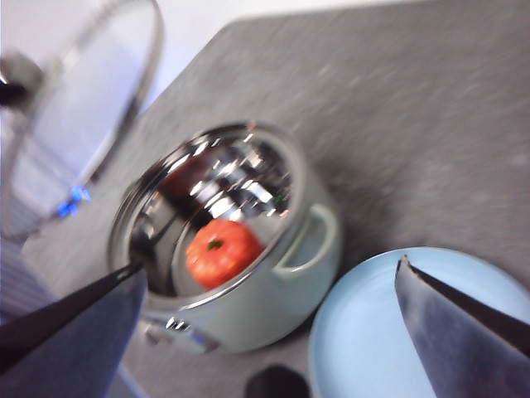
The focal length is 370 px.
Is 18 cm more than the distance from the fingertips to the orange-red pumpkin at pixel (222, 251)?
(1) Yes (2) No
2
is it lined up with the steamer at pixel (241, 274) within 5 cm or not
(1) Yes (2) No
2
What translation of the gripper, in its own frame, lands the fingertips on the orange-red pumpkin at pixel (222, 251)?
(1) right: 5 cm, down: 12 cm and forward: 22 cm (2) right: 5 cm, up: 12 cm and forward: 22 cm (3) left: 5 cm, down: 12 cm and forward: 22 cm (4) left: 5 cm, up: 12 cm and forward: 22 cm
3
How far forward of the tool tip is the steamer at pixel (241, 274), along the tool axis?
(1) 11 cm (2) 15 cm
2
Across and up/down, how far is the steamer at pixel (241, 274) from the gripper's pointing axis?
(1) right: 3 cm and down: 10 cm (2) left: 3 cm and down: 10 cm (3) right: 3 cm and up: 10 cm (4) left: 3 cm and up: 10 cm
2
